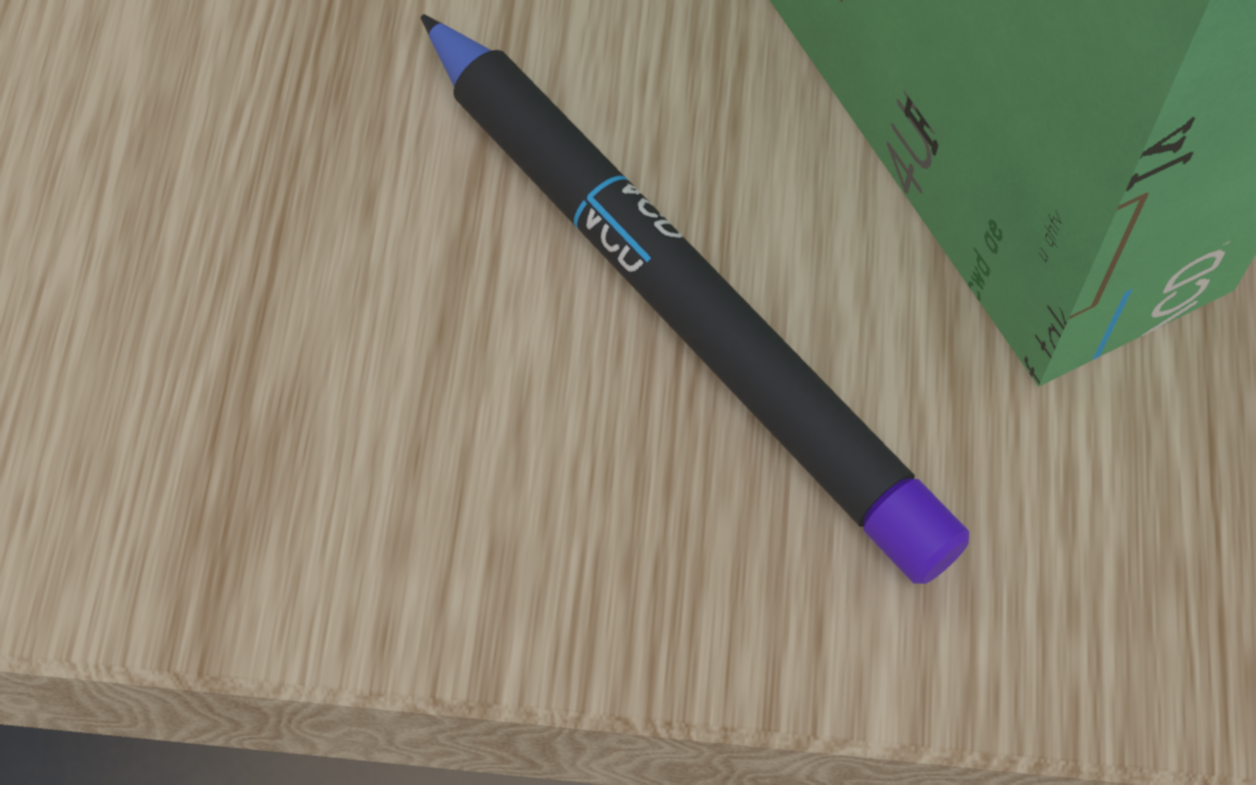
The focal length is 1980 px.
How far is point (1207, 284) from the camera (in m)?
0.285
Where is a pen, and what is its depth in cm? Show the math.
Pixel: (705, 310)
Endpoints: (660, 315), (711, 266)
Apparent span = √((711 − 660)² + (315 − 266)²) = 71 px
True span ≈ 1.0 cm
Distance from the camera = focal length × true span / apparent span = 1980 × 1.0 / 71 = 27.9 cm
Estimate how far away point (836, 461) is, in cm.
27.1
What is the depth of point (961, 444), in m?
0.283
